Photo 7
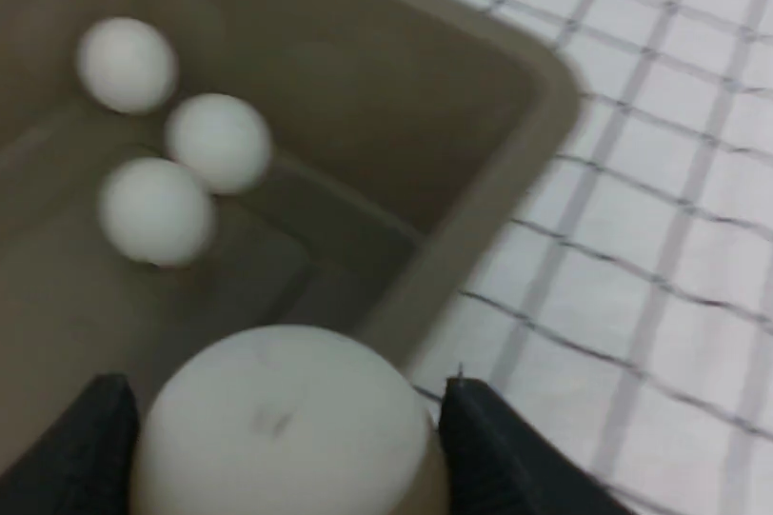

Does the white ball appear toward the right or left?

left

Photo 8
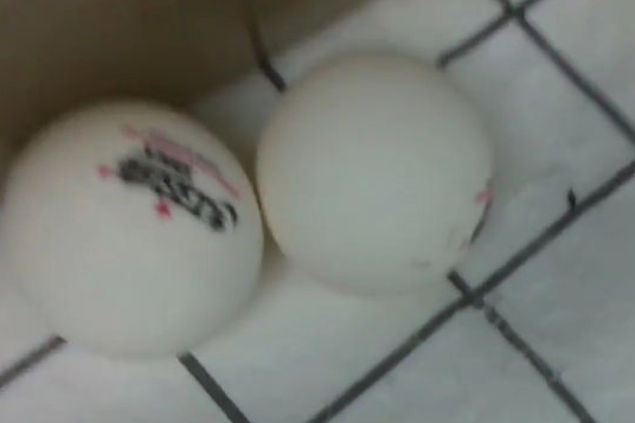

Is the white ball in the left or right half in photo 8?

left

